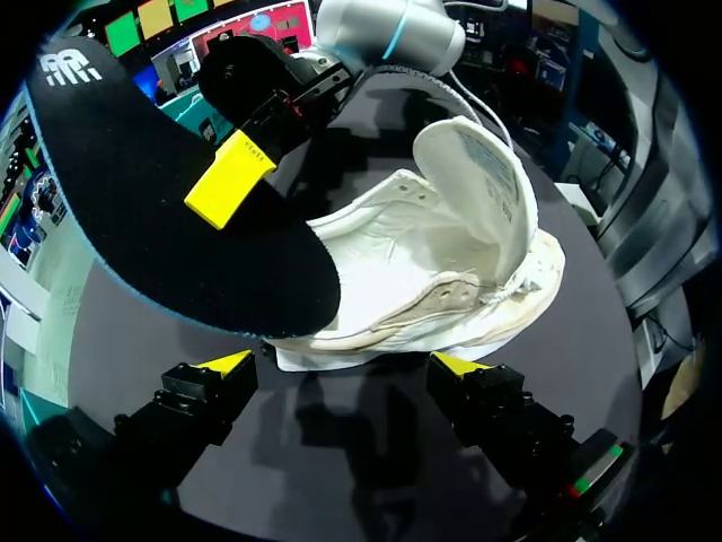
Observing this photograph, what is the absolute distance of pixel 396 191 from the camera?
140mm

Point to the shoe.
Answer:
[451,260]

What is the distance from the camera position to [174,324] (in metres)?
0.215

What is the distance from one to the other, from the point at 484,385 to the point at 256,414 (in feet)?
0.607

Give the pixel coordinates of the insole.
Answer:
[170, 216]

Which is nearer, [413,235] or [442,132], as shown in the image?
[442,132]

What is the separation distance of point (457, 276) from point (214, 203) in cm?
10.9

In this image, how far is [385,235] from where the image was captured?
6.93 inches

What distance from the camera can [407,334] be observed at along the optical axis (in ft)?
0.391

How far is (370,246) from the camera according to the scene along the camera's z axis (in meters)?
0.178

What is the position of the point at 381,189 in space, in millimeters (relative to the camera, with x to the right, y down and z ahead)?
(18, -50, 140)

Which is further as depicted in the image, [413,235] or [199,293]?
[413,235]

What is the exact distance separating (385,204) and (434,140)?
0.204ft

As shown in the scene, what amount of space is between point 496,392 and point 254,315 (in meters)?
0.097

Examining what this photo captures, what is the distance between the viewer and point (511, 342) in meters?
0.180

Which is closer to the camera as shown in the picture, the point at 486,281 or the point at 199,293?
the point at 199,293

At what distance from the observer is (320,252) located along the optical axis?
133mm

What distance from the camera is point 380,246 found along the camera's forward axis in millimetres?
181

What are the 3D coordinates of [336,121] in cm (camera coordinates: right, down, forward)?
(-3.4, -30.4, 42.0)
